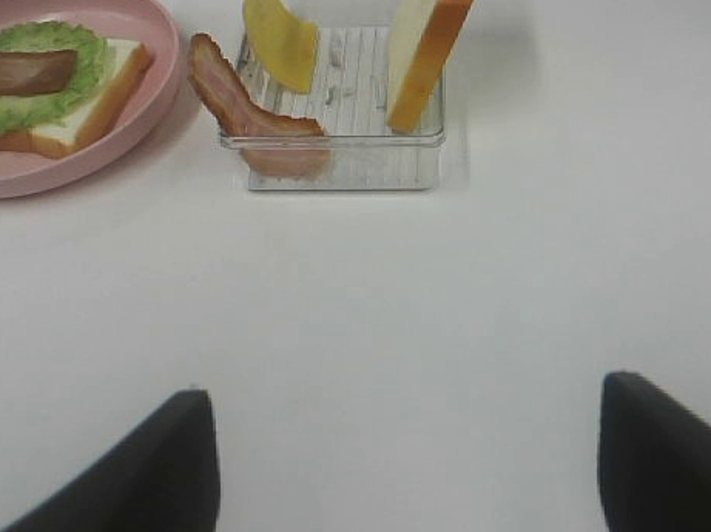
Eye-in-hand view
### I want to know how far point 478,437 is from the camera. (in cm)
The range from the camera to point 478,437 is 36.7 centimeters.

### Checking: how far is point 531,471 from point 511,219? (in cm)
The vector from point 531,471 to point 511,219 has a length of 15.3 centimeters.

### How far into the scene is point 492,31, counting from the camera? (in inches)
Seen from the camera, point 492,31 lies at a depth of 22.0 inches.

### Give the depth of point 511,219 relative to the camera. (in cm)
From the lens, point 511,219 is about 44.8 centimeters away.

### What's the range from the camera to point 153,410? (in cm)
The estimated depth of point 153,410 from the camera is 39.2 centimeters.

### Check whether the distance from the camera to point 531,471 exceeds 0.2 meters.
Yep

